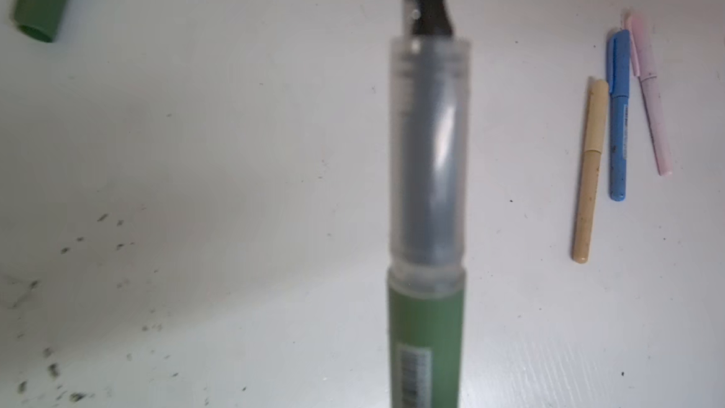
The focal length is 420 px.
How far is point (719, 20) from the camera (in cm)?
44.0
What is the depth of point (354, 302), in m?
0.229
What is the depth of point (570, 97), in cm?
32.5
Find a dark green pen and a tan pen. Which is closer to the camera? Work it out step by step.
Dark green pen: at (425, 348), depth ≈ 6.2 cm
Tan pen: at (588, 168), depth ≈ 31.4 cm
Compare the depths: 6.2 < 31.4
Answer: dark green pen
